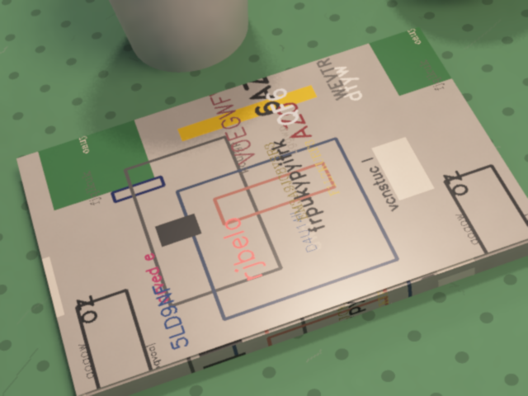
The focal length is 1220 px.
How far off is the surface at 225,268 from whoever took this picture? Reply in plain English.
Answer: That's 0.470 m.
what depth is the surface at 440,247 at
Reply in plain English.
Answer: About 0.462 m from the camera.
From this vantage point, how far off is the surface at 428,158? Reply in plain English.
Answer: About 0.491 m from the camera.
